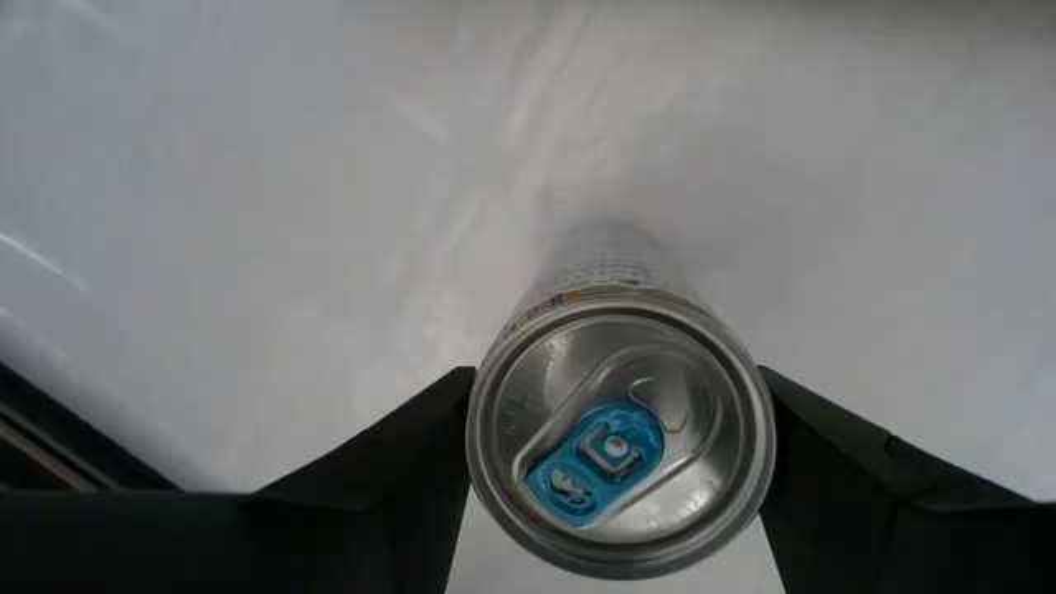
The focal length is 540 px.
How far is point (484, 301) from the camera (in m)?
0.24
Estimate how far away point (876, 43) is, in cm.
18.2
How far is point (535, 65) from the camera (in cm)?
20.7
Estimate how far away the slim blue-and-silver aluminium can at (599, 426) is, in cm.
9.0
